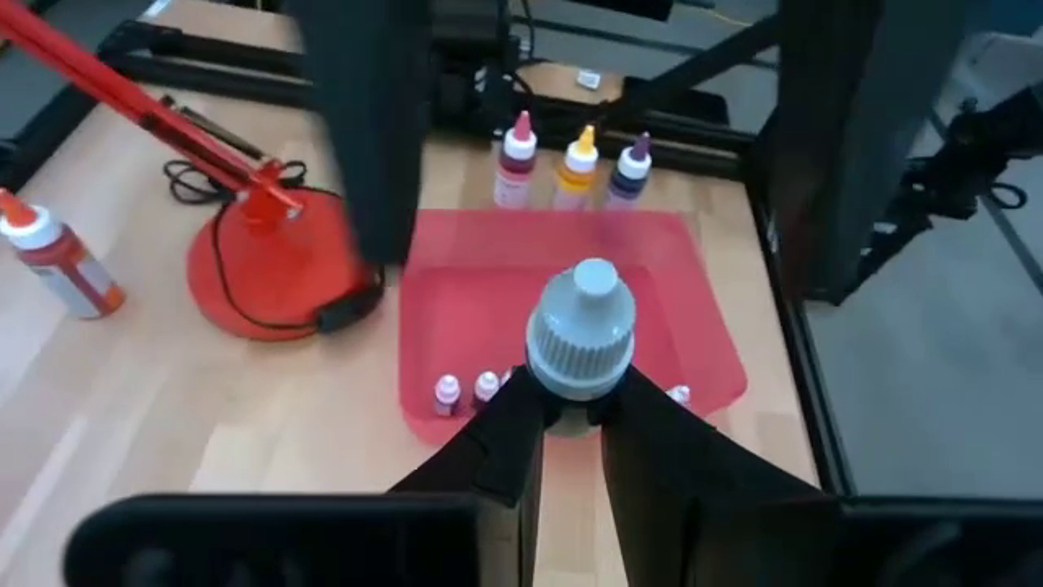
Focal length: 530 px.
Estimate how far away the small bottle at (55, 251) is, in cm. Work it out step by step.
True span ≈ 3.5 cm
Edge pixels: (36, 271), (74, 233)
Span in pixels = √((74 - 36)² + (271 - 233)²) = 54 px
Depth = focal length × true span / span in pixels = 530 × 3.5 / 54 = 34.4 cm
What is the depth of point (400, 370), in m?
0.370
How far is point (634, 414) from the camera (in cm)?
8.1
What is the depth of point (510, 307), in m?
0.476
